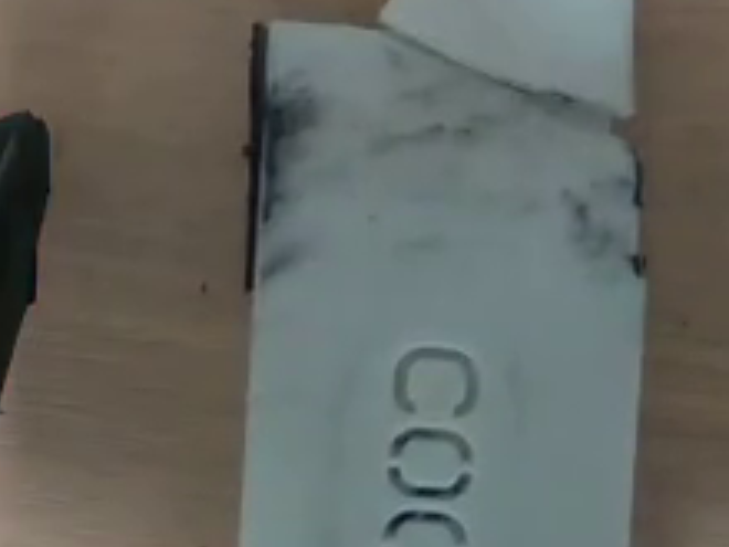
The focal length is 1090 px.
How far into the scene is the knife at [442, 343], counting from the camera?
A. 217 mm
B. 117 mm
B
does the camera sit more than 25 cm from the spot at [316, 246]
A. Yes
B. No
B
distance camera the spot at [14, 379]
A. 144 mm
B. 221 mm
A
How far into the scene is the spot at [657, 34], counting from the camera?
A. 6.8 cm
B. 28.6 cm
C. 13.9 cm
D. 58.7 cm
C
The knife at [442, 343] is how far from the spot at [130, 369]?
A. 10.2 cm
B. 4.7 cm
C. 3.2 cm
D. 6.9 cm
B
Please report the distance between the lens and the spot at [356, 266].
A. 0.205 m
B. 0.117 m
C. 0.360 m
B
